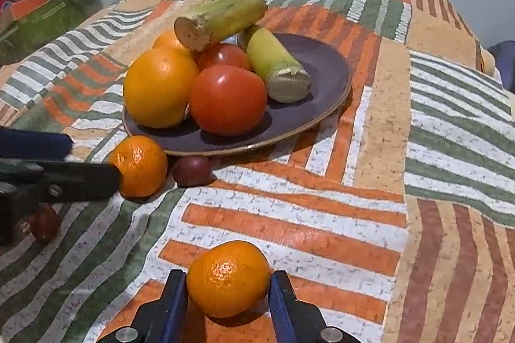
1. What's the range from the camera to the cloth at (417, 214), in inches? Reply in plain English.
The cloth at (417, 214) sits 5.1 in from the camera.
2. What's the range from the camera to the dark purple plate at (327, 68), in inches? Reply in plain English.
The dark purple plate at (327, 68) sits 8.3 in from the camera.
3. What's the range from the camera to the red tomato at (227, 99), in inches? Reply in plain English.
The red tomato at (227, 99) sits 6.7 in from the camera.
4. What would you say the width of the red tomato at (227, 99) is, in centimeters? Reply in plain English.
To fit around the red tomato at (227, 99), the fingers should spread 4.9 cm.
